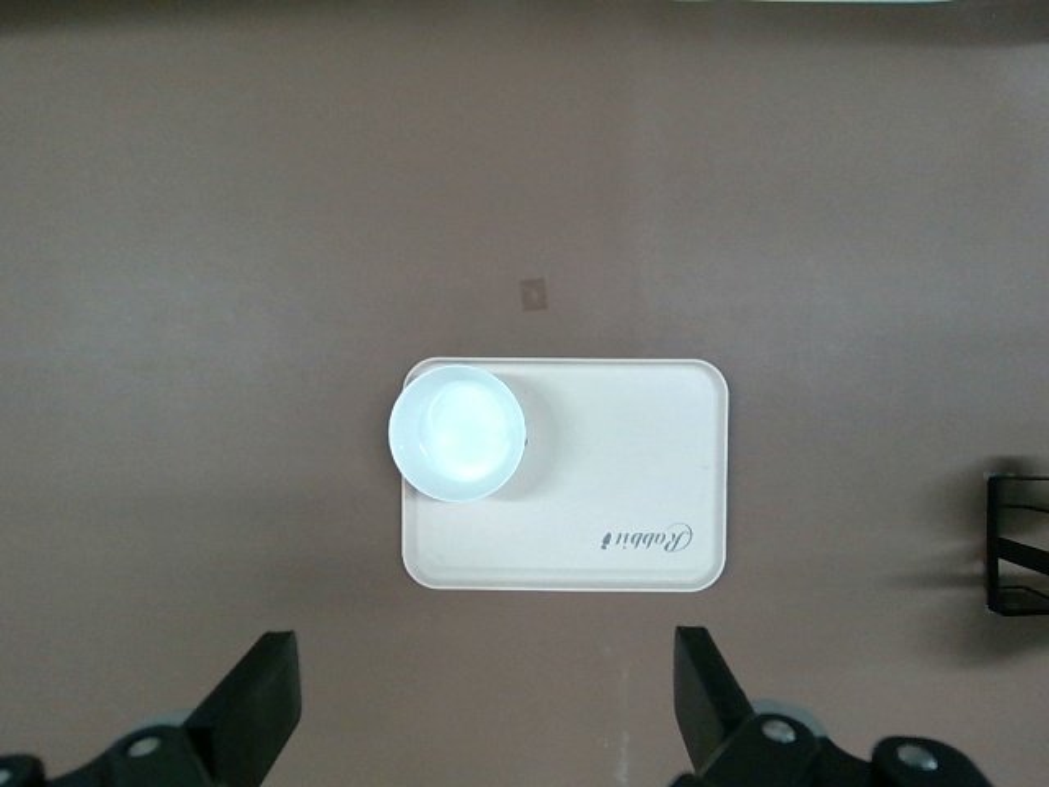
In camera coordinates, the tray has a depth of 60.4 cm.
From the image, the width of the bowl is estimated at 11.9 cm.
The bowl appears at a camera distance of 58.8 cm.
